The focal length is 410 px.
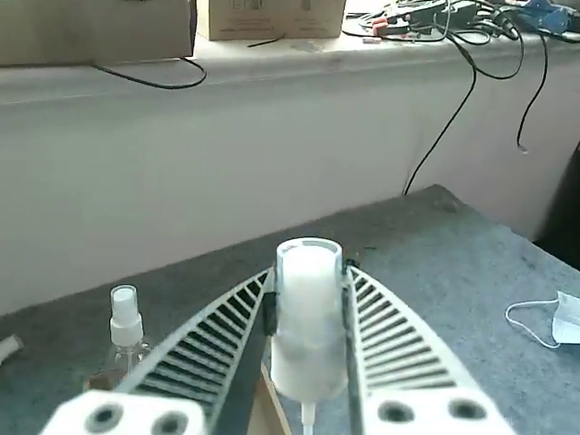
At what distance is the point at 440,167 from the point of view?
2.520 feet

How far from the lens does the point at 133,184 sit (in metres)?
0.471

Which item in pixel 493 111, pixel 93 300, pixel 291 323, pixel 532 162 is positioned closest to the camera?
pixel 291 323

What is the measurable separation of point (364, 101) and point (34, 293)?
48.7cm

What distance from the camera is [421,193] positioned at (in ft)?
2.523

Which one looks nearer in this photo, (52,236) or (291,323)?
(291,323)

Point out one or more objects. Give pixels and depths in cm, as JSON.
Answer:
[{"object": "face mask", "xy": [557, 319], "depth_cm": 51.5}, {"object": "capped bottle", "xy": [125, 335], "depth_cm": 30.4}]

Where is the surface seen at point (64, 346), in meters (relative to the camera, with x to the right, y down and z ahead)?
(-0.237, 0.135, 0.437)

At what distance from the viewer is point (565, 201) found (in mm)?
1125

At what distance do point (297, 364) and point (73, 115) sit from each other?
1.223ft

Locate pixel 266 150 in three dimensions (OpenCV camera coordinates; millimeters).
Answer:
(-32, -89, 549)

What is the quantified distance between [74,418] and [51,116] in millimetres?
392

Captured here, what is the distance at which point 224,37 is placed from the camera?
0.462 m

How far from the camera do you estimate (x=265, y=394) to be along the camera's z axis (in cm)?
36.6

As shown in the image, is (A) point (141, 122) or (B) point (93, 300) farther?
(B) point (93, 300)

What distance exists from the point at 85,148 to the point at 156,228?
0.431 ft

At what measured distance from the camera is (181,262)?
1.833 feet

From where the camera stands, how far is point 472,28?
0.618m
